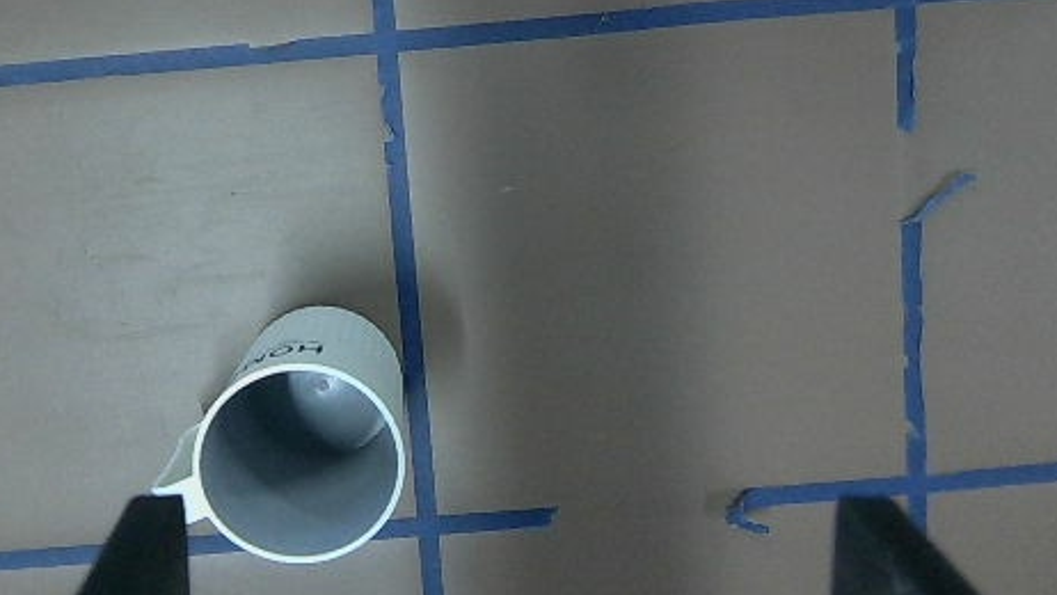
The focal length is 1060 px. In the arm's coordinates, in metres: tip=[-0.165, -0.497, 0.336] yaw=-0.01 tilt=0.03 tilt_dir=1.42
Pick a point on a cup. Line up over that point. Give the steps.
Cup: at (289, 463)
Spot straight below the gripper: (449, 204)
Gap right in the image ≈ -0.078 m
Gap up in the image ≈ -0.120 m
Image right, in the arm's axes = (cos(yaw), sin(yaw)) = (cos(-0.01), sin(-0.01)) = (1.000, -0.010)
Image up, in the arm's axes = (-sin(yaw), cos(yaw)) = (0.010, 1.000)
Move = gap right × image right + gap up × image up = -0.078 × (1.000, -0.010) + (-0.120) × (0.010, 1.000) = (-0.079, -0.119) m
Goal = tip + move = (-0.165, -0.497) + (-0.079, -0.119) = (-0.244, -0.616) m
Distance to move = √((-0.079)² + (-0.119)²) = 0.143 m
Lined up already (within 0.02 m)? 0.143 ≥ 0.02, so no
